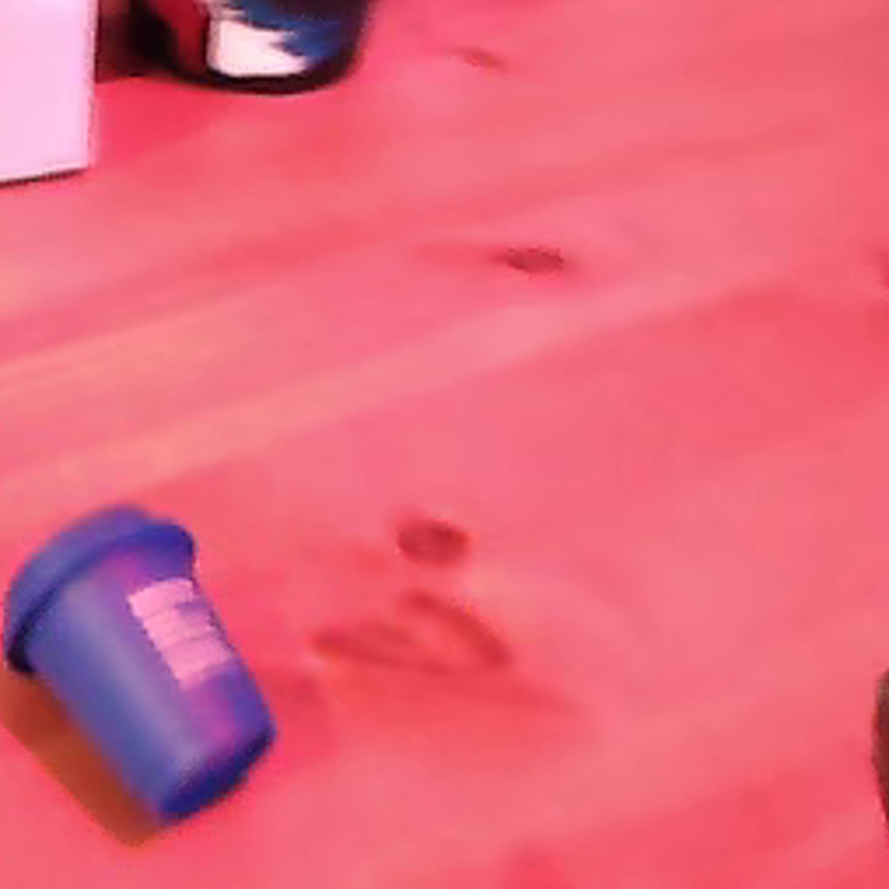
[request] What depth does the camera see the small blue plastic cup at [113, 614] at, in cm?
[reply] 25.0 centimetres
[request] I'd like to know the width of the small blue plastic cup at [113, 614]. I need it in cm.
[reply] 2.7 centimetres
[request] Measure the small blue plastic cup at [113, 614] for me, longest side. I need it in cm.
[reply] 4.8 centimetres
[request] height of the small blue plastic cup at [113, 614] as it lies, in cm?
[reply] 3.5 centimetres
